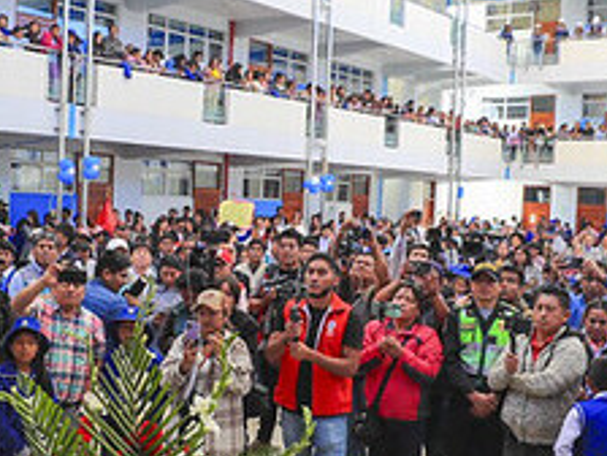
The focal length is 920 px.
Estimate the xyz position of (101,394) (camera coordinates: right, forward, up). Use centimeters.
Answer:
(-79, 348, -65)

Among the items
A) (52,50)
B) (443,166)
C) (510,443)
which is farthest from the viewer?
(443,166)

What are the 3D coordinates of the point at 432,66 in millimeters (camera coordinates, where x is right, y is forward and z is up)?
(3864, 28938, 4912)

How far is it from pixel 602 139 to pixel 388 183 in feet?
22.1

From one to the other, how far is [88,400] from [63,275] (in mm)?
2345

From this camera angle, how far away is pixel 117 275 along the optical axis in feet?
23.4

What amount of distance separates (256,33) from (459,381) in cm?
1726

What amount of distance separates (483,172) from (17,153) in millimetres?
16517

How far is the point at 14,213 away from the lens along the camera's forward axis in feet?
53.6

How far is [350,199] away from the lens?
27.9 m

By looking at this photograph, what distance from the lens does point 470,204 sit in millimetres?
33852

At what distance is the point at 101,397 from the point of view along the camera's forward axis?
3.45m

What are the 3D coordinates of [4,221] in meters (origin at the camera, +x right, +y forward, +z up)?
(-4.94, 14.76, 0.10)

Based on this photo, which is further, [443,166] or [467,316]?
[443,166]

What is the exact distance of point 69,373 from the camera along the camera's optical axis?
5579mm

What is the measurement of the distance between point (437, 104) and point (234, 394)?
29.9m

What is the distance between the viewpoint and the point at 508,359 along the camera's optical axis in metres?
6.06

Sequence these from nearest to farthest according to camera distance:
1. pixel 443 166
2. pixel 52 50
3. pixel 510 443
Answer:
pixel 510 443 < pixel 52 50 < pixel 443 166

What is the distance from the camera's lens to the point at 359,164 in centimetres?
2317

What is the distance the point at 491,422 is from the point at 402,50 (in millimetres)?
19647

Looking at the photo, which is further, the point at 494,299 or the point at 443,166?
the point at 443,166

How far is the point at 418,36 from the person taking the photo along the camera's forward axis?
84.9 feet
